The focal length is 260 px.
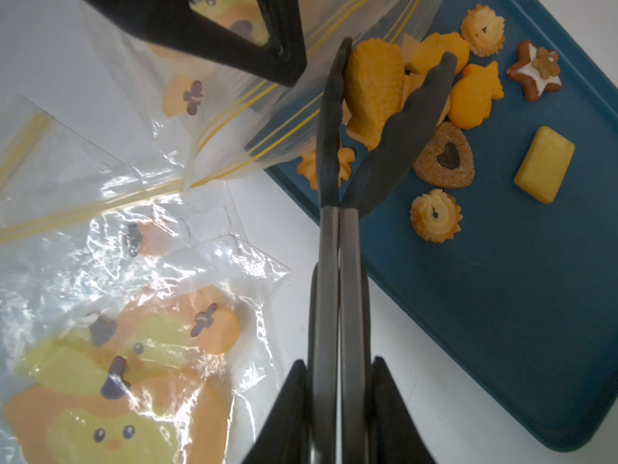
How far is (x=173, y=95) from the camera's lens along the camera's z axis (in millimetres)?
208

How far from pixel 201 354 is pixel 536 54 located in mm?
360

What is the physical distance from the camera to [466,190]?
0.695 ft

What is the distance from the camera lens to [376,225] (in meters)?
0.207

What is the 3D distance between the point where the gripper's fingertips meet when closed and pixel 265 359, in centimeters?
12.2

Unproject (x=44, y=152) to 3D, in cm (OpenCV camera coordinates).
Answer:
(-19.0, -5.4, 20.7)

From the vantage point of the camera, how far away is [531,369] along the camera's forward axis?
0.205 m

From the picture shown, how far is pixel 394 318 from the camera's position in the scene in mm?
207

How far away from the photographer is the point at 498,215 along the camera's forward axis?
21.2 centimetres

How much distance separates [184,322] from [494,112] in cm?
30.4

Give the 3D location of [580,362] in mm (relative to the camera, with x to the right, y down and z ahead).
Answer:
(239, 107, 207)

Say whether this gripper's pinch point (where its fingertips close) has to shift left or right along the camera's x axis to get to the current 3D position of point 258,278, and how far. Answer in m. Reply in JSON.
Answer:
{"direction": "left", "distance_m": 0.048}

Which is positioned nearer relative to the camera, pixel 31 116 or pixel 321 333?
pixel 321 333

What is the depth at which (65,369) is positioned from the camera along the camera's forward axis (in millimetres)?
193

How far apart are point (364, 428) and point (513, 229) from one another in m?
0.225

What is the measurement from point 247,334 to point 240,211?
0.087 meters

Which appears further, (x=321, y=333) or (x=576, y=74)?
(x=576, y=74)

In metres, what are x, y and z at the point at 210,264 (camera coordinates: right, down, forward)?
(-0.073, 0.023, 0.205)

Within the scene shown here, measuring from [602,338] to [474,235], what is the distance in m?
0.149

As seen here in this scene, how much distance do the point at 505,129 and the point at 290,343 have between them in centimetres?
25.4

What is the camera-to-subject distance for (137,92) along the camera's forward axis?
211mm

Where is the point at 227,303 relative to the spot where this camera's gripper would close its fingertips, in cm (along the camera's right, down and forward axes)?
(-7.0, 0.1, 10.7)

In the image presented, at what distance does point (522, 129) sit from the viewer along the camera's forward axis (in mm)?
218

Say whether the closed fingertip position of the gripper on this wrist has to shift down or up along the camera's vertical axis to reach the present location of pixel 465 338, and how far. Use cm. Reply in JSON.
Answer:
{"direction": "down", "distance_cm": 3.3}

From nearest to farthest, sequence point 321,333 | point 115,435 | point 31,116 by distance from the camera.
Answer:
1. point 321,333
2. point 115,435
3. point 31,116

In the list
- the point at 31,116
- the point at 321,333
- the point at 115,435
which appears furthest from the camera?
the point at 31,116
